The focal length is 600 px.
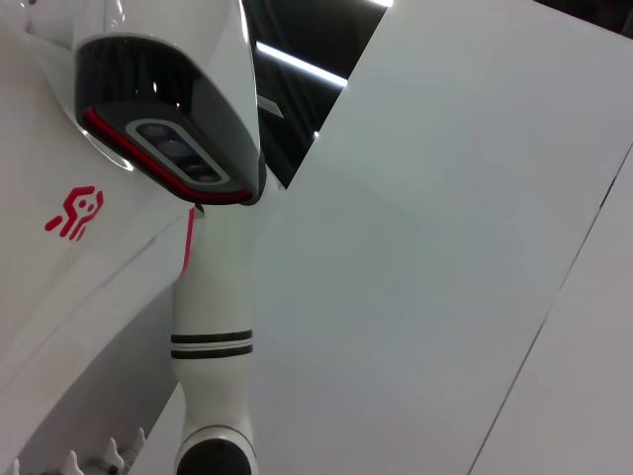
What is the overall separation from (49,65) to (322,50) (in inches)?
132.86

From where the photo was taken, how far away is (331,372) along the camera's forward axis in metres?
0.780

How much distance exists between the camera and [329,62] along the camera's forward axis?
3.487 meters

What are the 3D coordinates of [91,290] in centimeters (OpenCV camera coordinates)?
(-13.3, 2.9, 34.6)

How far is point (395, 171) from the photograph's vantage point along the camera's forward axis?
80.2cm

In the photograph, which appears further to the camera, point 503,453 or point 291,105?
point 291,105

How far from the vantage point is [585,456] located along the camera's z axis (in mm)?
712

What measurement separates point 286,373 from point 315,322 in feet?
0.253

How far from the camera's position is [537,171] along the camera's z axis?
77.5 cm

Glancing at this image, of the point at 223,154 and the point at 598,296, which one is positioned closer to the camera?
the point at 223,154

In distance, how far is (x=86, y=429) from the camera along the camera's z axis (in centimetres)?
270.9

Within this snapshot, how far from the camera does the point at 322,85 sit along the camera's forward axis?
353.0cm

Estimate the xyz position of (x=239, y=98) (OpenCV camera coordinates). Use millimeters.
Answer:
(-43, -73, 310)

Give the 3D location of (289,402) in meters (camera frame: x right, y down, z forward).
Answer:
(-0.044, 0.213, 0.783)

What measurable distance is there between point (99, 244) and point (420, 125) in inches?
22.00

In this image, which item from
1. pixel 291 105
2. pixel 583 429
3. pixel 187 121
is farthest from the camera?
pixel 291 105

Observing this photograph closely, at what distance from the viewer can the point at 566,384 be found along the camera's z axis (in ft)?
2.395

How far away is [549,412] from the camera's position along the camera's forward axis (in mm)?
728

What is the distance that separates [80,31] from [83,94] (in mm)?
25

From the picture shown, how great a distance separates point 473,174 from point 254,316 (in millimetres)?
346

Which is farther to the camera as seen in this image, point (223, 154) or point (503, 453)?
point (503, 453)

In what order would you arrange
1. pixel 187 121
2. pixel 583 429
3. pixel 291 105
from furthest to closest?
pixel 291 105
pixel 583 429
pixel 187 121

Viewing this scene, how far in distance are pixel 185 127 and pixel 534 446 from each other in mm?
636
